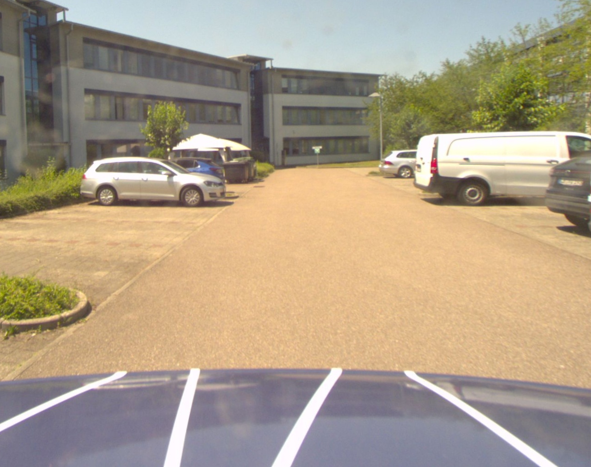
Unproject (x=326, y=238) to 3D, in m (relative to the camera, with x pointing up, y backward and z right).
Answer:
(-0.07, -8.41, 0.50)

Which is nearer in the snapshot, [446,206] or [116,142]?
[446,206]

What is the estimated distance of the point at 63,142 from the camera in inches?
867

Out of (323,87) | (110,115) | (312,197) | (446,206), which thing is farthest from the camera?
(323,87)

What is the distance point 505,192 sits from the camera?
11.8 metres

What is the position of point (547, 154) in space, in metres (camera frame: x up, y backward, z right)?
(2.03, -11.69, 5.88)

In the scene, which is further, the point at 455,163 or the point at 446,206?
the point at 446,206

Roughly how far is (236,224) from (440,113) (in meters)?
26.3

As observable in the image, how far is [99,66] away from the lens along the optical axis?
77.1ft

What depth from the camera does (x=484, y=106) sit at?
1442 cm

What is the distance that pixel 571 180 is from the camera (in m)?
8.16

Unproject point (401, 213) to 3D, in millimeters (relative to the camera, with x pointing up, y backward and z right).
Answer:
(566, -11613, 2515)

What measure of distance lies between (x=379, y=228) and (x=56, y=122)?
2116 cm

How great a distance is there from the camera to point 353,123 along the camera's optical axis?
48443mm

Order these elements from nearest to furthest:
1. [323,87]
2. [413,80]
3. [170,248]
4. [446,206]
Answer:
[170,248] < [446,206] < [413,80] < [323,87]

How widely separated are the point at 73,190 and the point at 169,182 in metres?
3.53

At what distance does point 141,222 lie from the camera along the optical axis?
990 cm

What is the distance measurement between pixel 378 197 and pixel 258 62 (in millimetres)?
30508

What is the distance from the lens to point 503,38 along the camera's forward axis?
95.4ft

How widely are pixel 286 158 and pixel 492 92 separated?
30.0m

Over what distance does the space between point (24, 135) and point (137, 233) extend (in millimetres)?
15738

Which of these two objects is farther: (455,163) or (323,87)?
(323,87)

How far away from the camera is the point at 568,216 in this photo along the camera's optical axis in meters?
8.08
